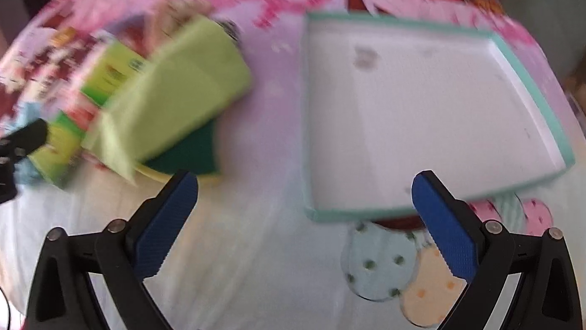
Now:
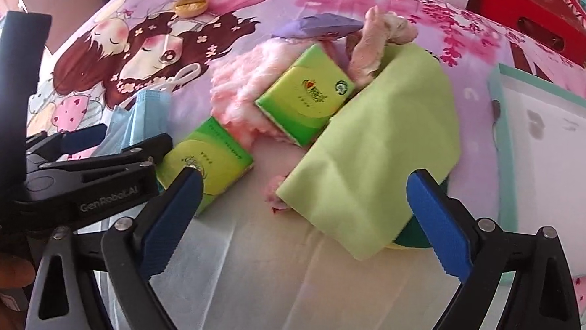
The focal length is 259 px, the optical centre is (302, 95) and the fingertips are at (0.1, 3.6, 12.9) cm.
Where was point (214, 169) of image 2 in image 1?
[62, 146]
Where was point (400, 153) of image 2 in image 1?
[159, 100]
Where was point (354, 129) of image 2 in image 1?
[127, 91]
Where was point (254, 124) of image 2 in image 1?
[83, 107]
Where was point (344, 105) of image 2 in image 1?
[133, 76]
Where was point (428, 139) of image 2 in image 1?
[189, 86]
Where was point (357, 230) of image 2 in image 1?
[122, 161]
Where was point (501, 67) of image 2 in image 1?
[314, 16]
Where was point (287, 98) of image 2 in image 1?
[96, 82]
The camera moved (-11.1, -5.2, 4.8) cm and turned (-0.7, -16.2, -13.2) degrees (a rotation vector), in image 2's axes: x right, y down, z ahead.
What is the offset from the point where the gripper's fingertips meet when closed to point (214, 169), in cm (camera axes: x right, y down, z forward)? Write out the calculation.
Same point in image 1: (62, 146)
Lens distortion: too large to triangulate
Depth ≈ 16.4 cm
Right of the camera ≈ -6.0 cm
Down from the camera ≈ 5.0 cm
Offset = (right, down, depth) - fingertips = (-6.0, 5.0, 16.4) - (0.1, 3.6, 12.9) = (-6.1, 1.4, 3.5) cm
Between the fingers? no
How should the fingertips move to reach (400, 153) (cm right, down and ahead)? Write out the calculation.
Same point in image 1: (159, 100)
Lens distortion: too large to triangulate
Depth ≈ 14.2 cm
Right of the camera ≈ 5.8 cm
Down from the camera ≈ 3.4 cm
Offset = (right, down, depth) - fingertips = (5.8, 3.4, 14.2) - (0.1, 3.6, 12.9) = (5.7, -0.2, 1.3) cm
Between the fingers? no
